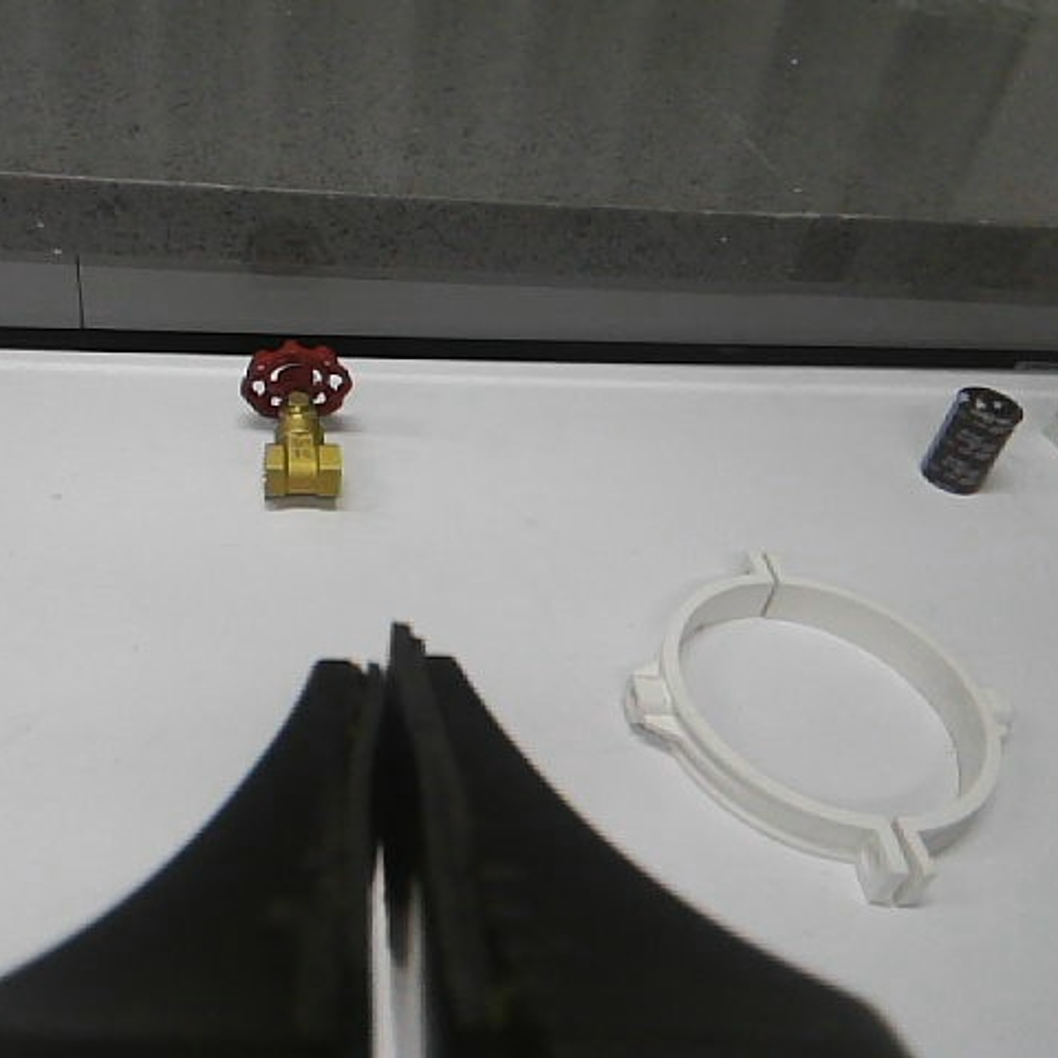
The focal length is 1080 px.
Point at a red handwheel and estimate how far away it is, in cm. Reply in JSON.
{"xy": [294, 369], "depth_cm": 50.8}
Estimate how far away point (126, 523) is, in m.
0.470
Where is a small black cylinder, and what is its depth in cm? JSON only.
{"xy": [984, 417], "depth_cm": 51.9}
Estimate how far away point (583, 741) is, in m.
0.403
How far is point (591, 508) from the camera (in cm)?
50.8
